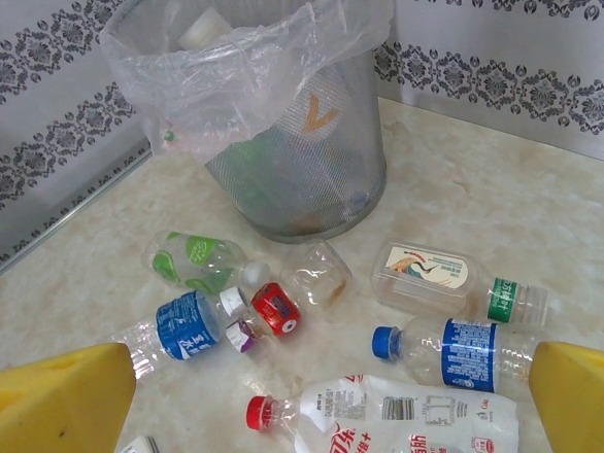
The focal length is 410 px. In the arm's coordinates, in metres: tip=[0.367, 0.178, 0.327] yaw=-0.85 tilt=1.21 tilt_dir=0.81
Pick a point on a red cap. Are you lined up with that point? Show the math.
Red cap: at (260, 407)
Where the gripper would land if lowered vertically: below the picture
Error right in the picture: about -0.132 m
Error up in the picture: about 0.081 m
Picture right, in the arm's axes = (cos(yaw), sin(yaw)) = (cos(-0.85), sin(-0.85)) = (0.660, -0.751)
Picture up, in the arm's axes = (-sin(yaw), cos(yaw)) = (0.751, 0.660)
Move = error right * picture right + error up * picture up = -0.132 * (0.660, -0.751) + 0.081 * (0.751, 0.660) = (-0.026, 0.153) m
New position = tip + move = (0.367, 0.178) + (-0.026, 0.153) = (0.341, 0.331) m
Distance to move = sqrt((-0.026)^2 + 0.153^2) = 0.155 m
Lined up (within 0.02 m)? 0.155 >= 0.02, so no
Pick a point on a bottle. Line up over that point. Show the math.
Bottle: at (420, 280)
Where the gripper would land if lowered vertically: below the picture
Error right in the picture: about 0.030 m
Error up in the picture: about 0.175 m
Picture right, in the arm's axes = (cos(yaw), sin(yaw)) = (cos(-0.85), sin(-0.85)) = (0.660, -0.751)
Picture up, in the arm's axes = (-sin(yaw), cos(yaw)) = (0.751, 0.660)
Move = error right * picture right + error up * picture up = 0.030 * (0.660, -0.751) + 0.175 * (0.751, 0.660) = (0.151, 0.093) m
New position = tip + move = (0.367, 0.178) + (0.151, 0.093) = (0.518, 0.271) m
Distance to move = sqrt(0.151^2 + 0.093^2) = 0.177 m
Lined up before the move (within 0.02 m)? 0.177 >= 0.02, so no
